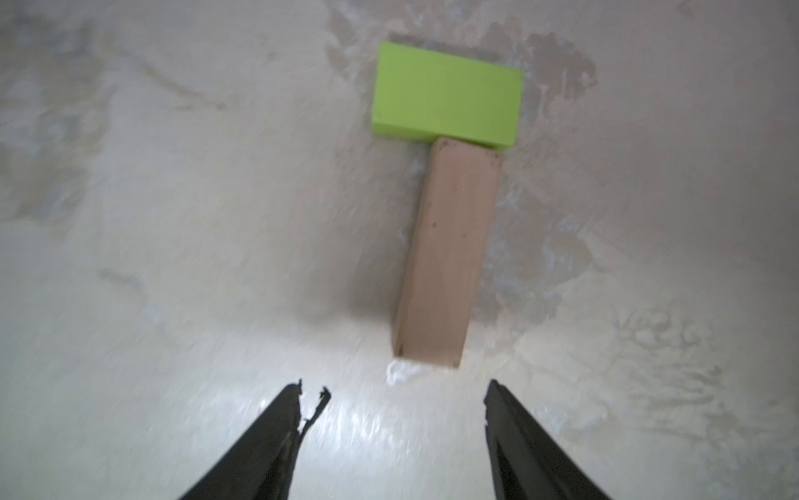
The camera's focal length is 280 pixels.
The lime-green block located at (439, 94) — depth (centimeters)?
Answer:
11.2 centimetres.
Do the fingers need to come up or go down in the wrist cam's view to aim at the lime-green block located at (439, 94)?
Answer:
Up.
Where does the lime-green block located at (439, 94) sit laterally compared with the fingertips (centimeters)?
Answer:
Right by 1.7 centimetres.
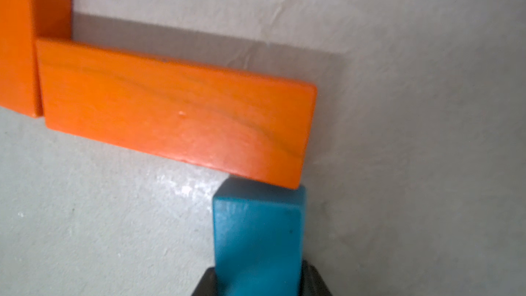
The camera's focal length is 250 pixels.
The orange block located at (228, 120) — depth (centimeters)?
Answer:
7.1 centimetres.
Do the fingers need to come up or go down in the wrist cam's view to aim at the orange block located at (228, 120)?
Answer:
Up.
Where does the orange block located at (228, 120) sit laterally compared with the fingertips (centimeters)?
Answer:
Left by 1.0 centimetres.
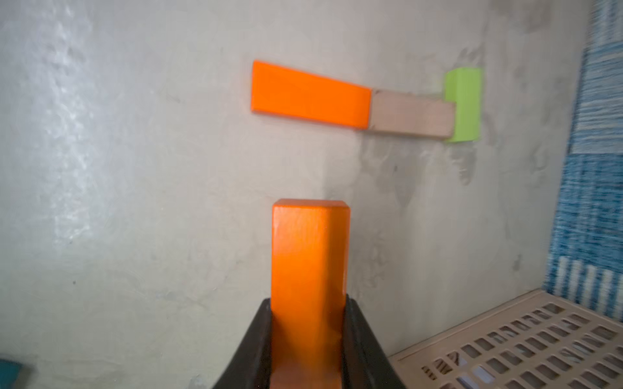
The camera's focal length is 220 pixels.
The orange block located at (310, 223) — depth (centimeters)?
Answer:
8.2 centimetres.
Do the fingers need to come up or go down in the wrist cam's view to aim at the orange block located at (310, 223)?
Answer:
Up.
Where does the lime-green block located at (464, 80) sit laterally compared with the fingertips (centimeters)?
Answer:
Right by 14.2 centimetres.
